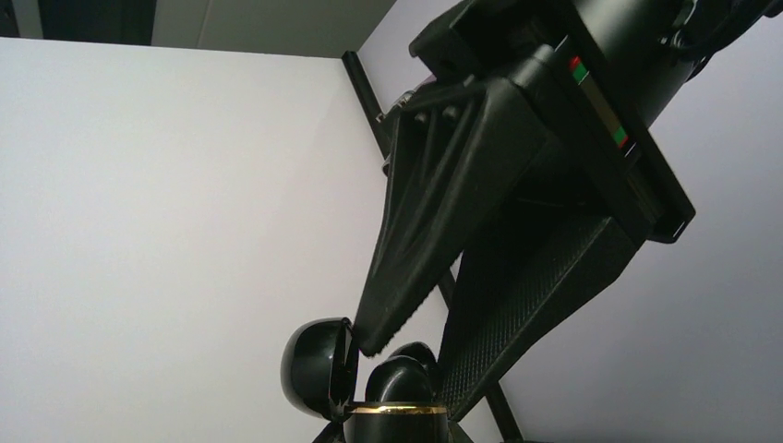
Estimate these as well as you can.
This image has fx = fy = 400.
**In the real world, how wide is the glossy black earbud located at x=319, y=366?
[a] 2.1 centimetres
[b] 1.1 centimetres**
a

